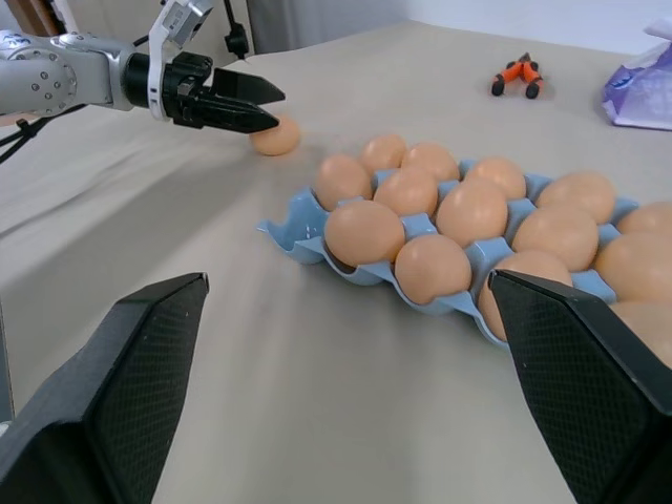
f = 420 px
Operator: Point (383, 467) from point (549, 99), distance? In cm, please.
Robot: 46.1
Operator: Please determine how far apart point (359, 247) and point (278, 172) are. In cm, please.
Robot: 18.4
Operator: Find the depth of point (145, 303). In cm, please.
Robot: 7.4
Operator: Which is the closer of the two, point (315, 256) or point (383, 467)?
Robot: point (383, 467)
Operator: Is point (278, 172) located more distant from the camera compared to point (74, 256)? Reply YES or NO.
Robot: YES
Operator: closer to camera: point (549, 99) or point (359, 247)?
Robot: point (359, 247)
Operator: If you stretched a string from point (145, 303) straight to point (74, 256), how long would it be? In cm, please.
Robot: 29.5
